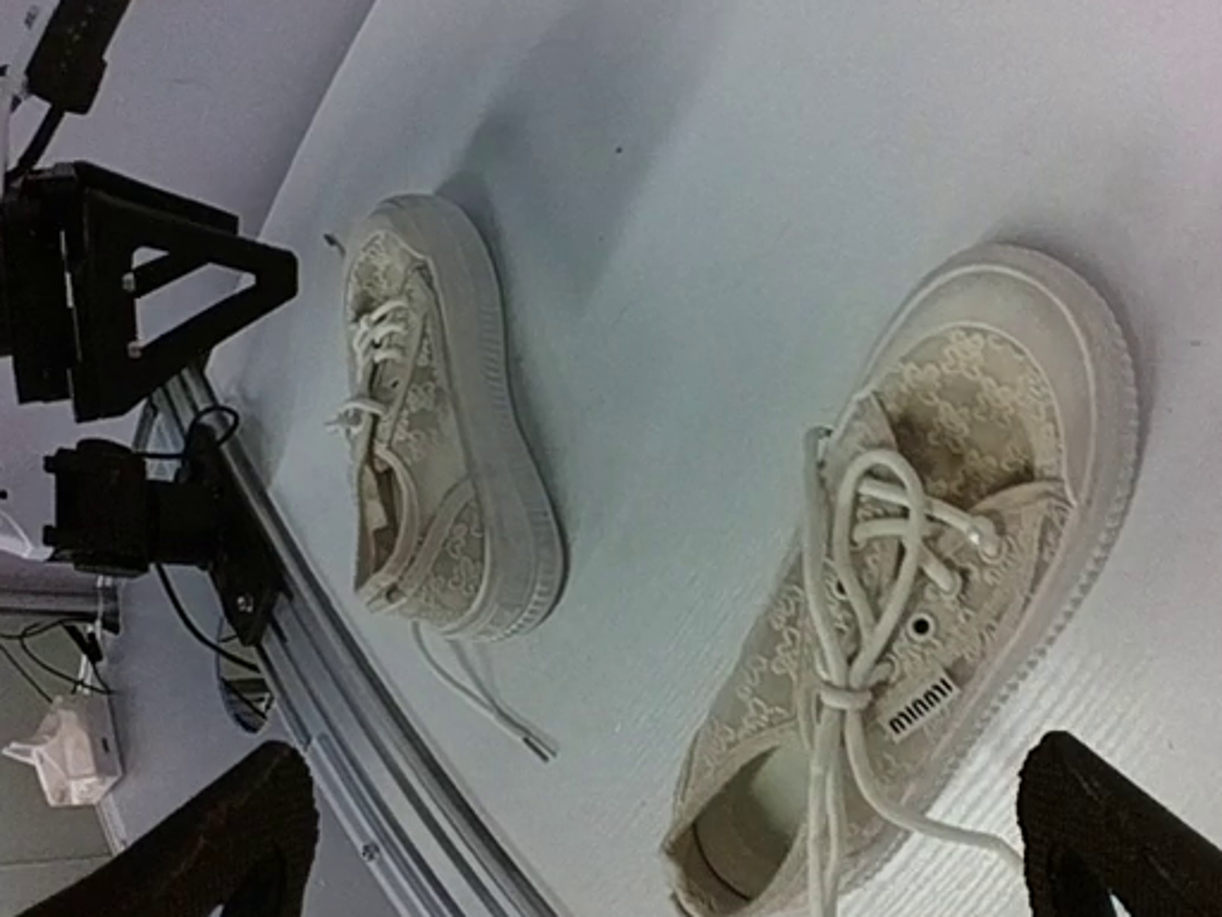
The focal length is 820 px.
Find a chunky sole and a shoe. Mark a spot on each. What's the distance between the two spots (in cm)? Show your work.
Chunky sole: at (523, 540), depth ≈ 36.4 cm
Shoe: at (459, 548), depth ≈ 34.0 cm
Offset in the image plane ≈ 2.4 cm
Depth offset = 36.4 − 34.0 = 2.4 cm
Distance = √(offset in the image plane² + depth offset²) = √(2.4² + 2.4²) = 3.4 cm
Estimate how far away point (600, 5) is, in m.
0.431
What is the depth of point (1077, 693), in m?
0.242
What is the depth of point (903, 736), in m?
0.208
